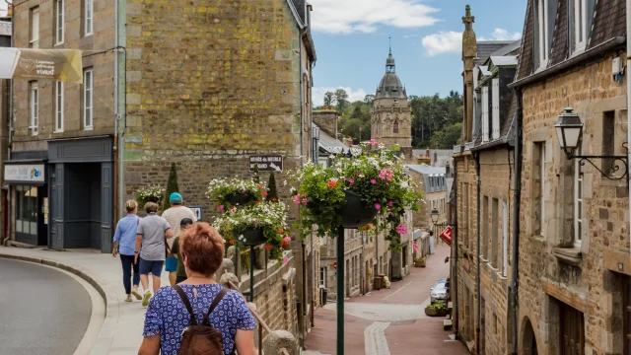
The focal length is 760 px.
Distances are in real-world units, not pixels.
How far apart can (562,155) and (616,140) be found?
226 centimetres

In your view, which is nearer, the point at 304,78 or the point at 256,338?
the point at 256,338

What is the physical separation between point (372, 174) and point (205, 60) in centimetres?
1317

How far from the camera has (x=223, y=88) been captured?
2033cm

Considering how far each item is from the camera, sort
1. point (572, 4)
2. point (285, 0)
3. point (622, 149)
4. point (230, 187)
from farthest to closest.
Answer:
point (285, 0) > point (230, 187) > point (572, 4) > point (622, 149)

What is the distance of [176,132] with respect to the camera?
66.9 ft

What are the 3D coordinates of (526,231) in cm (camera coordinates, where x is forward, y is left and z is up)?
(1266, -351, -89)

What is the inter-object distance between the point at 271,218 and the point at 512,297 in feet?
15.6

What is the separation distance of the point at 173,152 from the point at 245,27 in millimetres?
3858

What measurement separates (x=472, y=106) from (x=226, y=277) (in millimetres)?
14281

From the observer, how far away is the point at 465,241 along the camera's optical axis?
71.1 ft

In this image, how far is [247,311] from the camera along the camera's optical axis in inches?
183

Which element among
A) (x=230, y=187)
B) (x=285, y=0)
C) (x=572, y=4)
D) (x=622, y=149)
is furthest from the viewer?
(x=285, y=0)

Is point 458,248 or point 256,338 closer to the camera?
point 256,338

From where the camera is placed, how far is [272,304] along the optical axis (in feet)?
51.1

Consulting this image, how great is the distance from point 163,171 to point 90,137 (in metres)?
2.58

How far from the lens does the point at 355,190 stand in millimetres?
7984

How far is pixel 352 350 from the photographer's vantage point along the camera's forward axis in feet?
76.3

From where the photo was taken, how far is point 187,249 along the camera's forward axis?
4547mm

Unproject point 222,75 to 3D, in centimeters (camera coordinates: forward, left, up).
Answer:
(2031, 248, 272)

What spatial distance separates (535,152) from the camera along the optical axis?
1239 cm

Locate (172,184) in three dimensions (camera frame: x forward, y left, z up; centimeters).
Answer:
(1886, 355, -18)

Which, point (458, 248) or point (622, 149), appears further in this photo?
point (458, 248)
